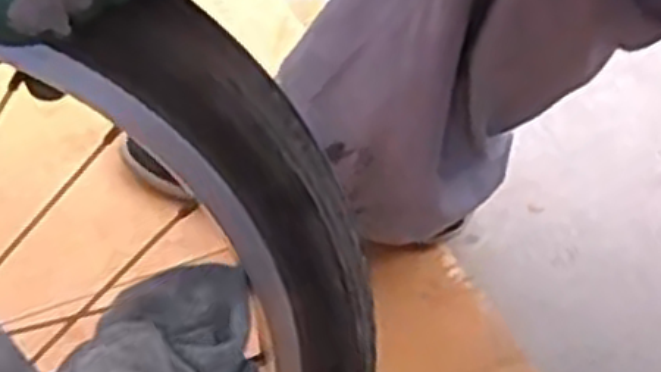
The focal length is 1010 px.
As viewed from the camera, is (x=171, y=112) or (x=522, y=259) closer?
(x=171, y=112)

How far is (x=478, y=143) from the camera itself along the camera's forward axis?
24.86 inches

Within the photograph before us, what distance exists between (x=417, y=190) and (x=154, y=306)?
28.5 cm

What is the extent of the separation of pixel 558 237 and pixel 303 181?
45.2cm

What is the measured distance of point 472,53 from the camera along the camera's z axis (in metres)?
0.551

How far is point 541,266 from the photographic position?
0.780 m

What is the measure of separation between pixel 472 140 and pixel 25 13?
0.370 metres

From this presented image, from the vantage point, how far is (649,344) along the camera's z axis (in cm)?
76.7

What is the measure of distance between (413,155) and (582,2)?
0.154 meters

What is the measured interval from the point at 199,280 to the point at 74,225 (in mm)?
342

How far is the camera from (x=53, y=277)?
70.0 cm

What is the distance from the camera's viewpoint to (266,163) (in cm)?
37.6

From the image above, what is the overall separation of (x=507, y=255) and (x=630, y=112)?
18.8cm

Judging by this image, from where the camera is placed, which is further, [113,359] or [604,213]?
[604,213]

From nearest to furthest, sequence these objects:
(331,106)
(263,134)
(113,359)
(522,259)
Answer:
(113,359) < (263,134) < (331,106) < (522,259)

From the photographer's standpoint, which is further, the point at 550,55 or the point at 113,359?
the point at 550,55

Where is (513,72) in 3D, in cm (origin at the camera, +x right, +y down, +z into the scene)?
(9.6, -6.0, 55.5)

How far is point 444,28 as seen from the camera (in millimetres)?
544

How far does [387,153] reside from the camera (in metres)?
0.620

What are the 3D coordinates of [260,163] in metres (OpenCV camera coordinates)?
(-0.026, -0.008, 0.375)

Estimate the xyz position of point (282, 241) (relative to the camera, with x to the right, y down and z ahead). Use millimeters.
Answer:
(-19, 22, 391)

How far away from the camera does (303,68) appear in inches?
25.18

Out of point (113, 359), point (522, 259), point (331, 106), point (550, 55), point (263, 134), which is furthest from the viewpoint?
point (522, 259)
